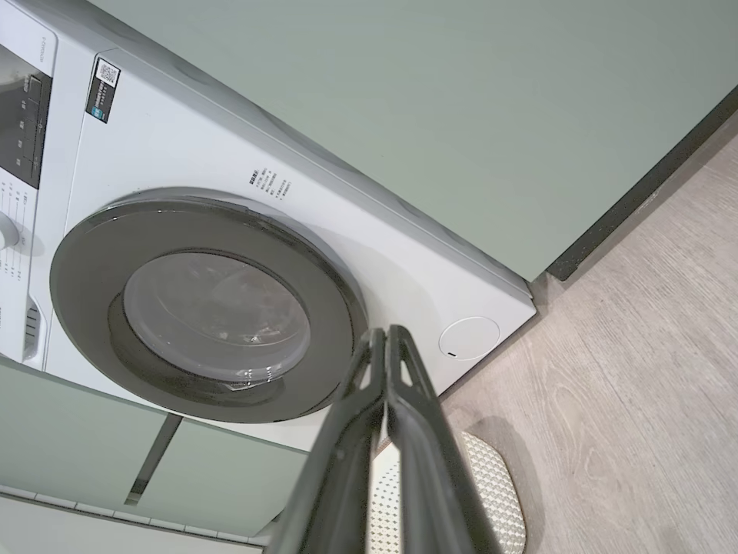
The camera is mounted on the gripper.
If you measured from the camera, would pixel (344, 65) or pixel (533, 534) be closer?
pixel (344, 65)
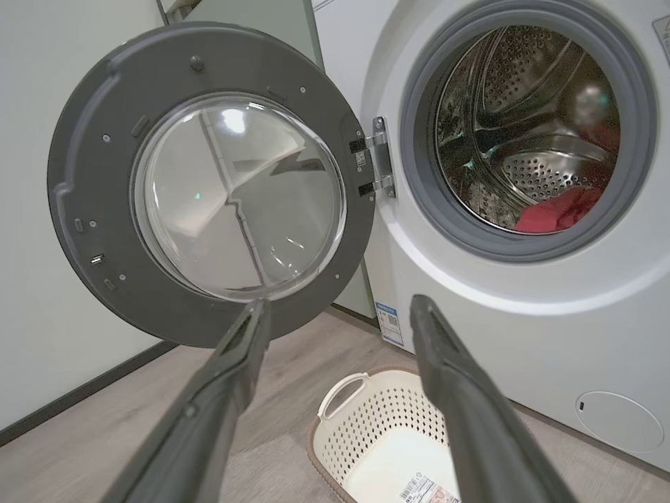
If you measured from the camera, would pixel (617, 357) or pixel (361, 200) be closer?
pixel (617, 357)
